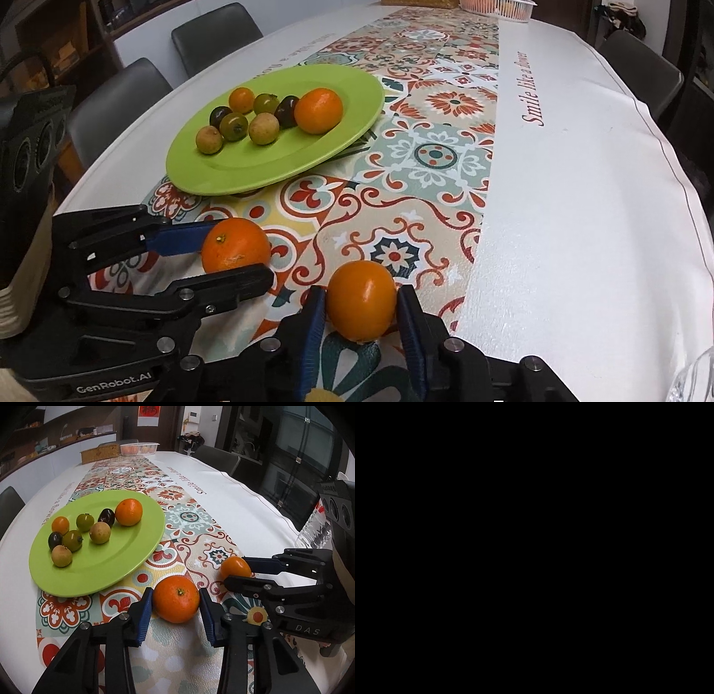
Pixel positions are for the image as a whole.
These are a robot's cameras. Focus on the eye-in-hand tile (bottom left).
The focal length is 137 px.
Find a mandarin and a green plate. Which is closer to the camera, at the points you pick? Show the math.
Mandarin: pixel (176, 598), depth ≈ 9.7 cm
Green plate: pixel (99, 570), depth ≈ 12.4 cm
Compare the depths: 9.7 < 12.4
Answer: mandarin
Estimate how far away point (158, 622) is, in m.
0.113
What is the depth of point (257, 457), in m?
1.995
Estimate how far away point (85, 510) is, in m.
0.199
